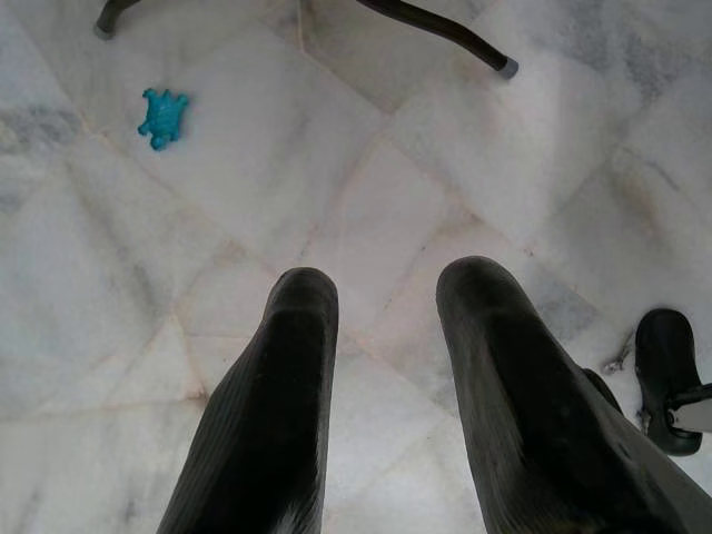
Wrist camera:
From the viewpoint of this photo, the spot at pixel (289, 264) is 26.8 in away.
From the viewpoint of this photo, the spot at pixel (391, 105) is 26.4 in away.
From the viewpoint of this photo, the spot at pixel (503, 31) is 26.0 in away.
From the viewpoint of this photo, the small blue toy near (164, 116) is 27.2 in away.
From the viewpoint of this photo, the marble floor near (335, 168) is 26.6 in away.
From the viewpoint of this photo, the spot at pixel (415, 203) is 26.2 in away.
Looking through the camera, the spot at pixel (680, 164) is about 24.8 in away.
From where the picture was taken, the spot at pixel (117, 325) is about 27.7 in away.
